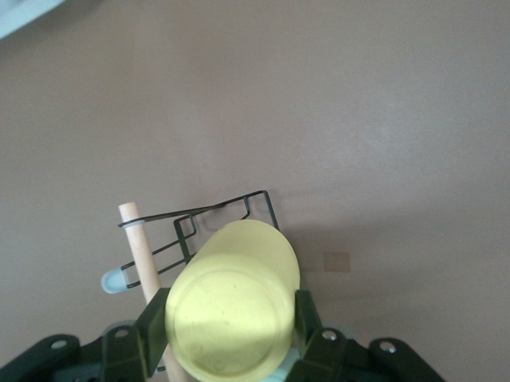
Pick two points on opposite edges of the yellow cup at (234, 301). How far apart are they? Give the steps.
True size ~ 5.5 cm
Endpoints: (169, 293), (294, 309)
Size in the image = sqrt((294 - 169)**2 + (309 - 293)**2) = 126 px
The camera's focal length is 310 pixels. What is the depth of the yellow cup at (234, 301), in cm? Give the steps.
Distance = focal length * true size / size in the image = 310 * 5.5 / 126 = 13.5 cm
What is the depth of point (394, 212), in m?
0.336
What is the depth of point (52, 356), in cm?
9.9
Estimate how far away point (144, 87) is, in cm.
42.2
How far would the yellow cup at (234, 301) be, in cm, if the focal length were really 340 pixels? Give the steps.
Distance = focal length * true size / size in the image = 340 * 5.5 / 126 = 14.8 cm
